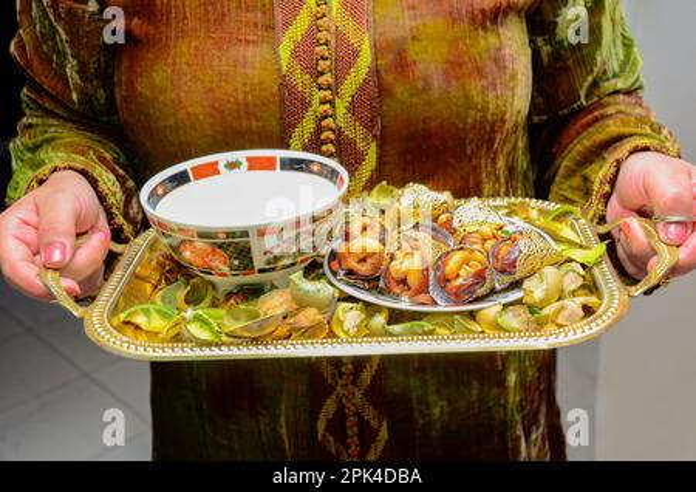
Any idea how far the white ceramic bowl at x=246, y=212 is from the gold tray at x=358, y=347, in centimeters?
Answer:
About 17.5 cm apart.
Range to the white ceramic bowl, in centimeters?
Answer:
Roughly 91.7 cm from the viewpoint.
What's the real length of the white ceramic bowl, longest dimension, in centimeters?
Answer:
Roughly 15.0 cm at its longest.
